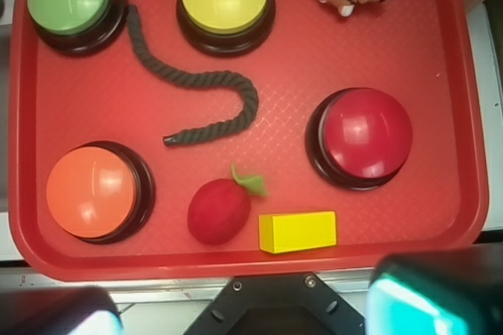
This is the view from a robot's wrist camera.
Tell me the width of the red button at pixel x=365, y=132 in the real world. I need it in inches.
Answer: Approx. 3.0 inches
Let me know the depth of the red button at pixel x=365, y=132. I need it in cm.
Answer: Approx. 25.5 centimeters
